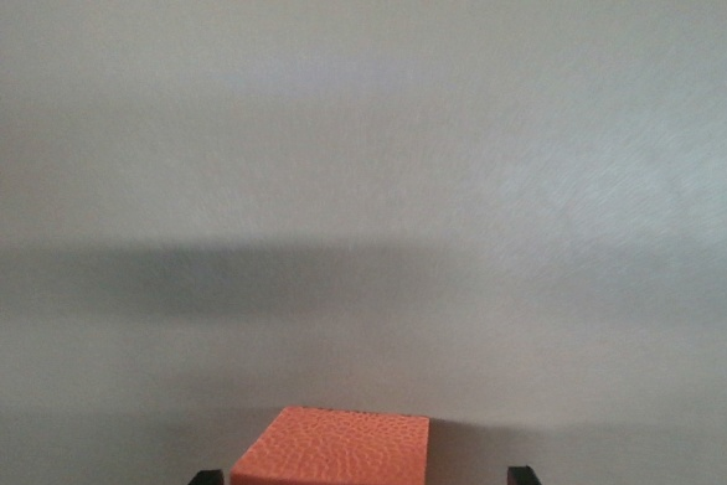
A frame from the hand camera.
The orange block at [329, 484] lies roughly 31 millimetres from the fingertips.
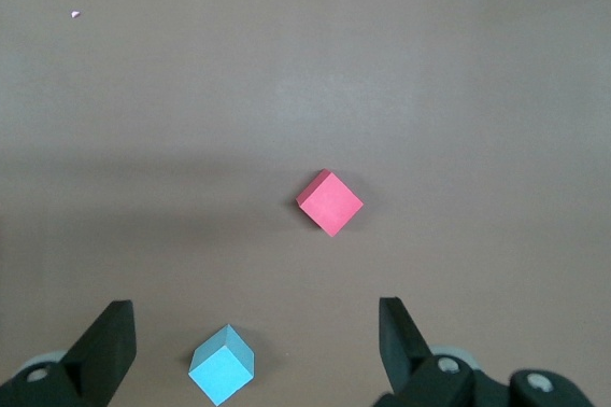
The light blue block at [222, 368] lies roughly 435 millimetres from the fingertips.
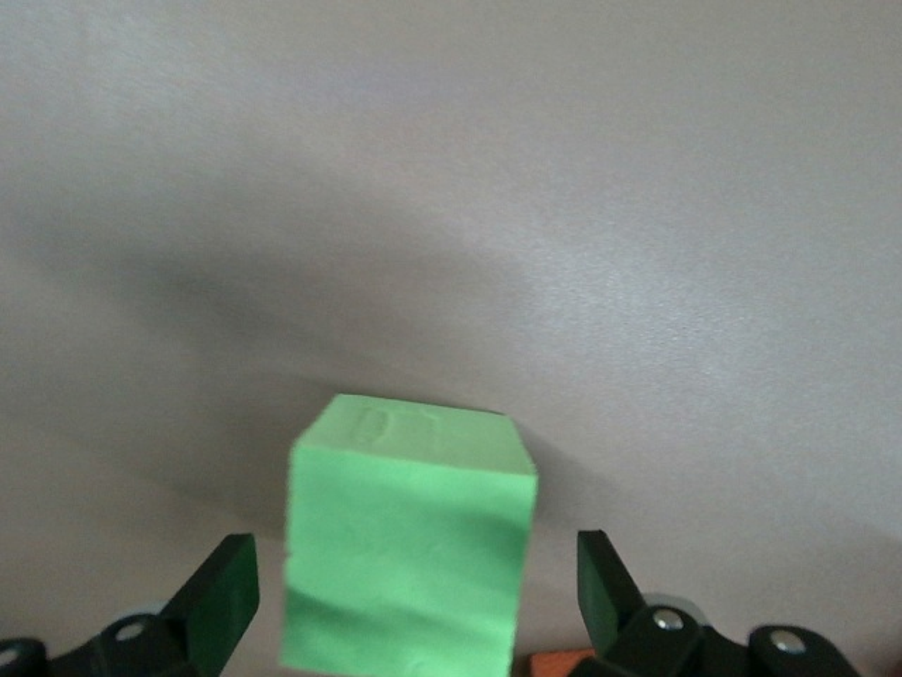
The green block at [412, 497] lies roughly 41 millimetres from the fingertips.
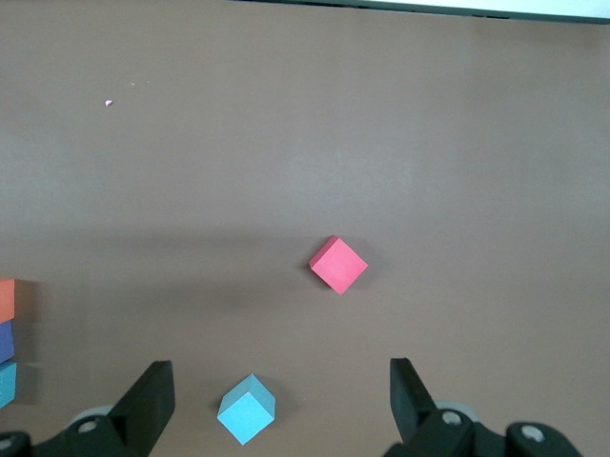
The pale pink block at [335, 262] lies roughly 368 millimetres from the fingertips.
